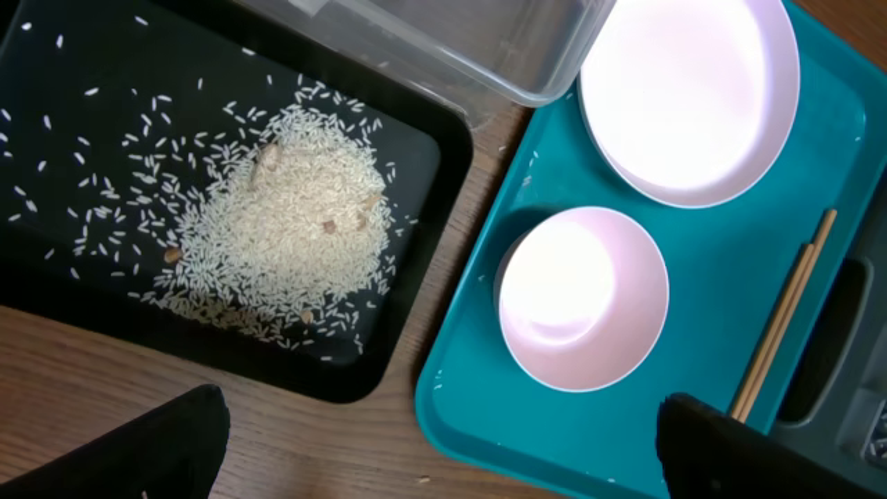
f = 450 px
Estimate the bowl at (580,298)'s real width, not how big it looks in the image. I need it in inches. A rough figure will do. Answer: About 5 inches.
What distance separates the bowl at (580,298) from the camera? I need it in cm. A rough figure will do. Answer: About 33 centimetres.
